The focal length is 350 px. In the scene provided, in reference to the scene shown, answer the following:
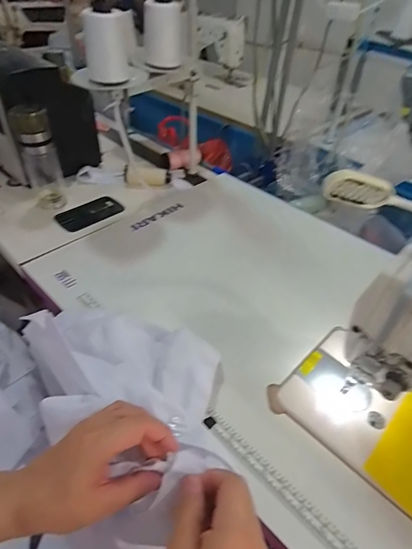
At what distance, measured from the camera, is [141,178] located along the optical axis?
2.840 feet

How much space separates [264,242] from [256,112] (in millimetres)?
442

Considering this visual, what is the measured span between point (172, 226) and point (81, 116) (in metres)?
0.35

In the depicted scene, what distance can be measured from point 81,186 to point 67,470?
0.71 meters

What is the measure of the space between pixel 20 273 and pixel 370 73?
4.497 ft

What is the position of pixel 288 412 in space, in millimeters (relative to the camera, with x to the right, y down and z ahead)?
(106, 178, 448)

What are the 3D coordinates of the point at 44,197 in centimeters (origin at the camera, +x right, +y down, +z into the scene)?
(-35.7, -16.9, 78.0)

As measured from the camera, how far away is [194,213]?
754mm

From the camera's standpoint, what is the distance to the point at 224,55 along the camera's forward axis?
148.3 cm

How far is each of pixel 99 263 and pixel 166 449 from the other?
39.9cm

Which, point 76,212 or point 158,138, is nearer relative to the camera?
point 76,212

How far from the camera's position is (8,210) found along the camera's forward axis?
789mm

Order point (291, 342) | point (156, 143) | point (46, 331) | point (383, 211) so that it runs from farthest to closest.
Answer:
1. point (156, 143)
2. point (383, 211)
3. point (291, 342)
4. point (46, 331)

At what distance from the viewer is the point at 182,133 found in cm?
102.1

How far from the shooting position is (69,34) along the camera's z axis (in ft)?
5.28

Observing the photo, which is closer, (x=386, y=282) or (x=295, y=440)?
(x=386, y=282)

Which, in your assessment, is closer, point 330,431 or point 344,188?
point 344,188

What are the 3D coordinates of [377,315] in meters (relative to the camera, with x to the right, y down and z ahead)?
(0.168, 0.040, 0.343)

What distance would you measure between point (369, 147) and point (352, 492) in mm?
668

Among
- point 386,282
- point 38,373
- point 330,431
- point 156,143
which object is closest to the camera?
point 386,282

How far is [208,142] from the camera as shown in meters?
1.22

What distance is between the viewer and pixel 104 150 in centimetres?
100.1

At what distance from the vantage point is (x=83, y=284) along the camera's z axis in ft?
1.99
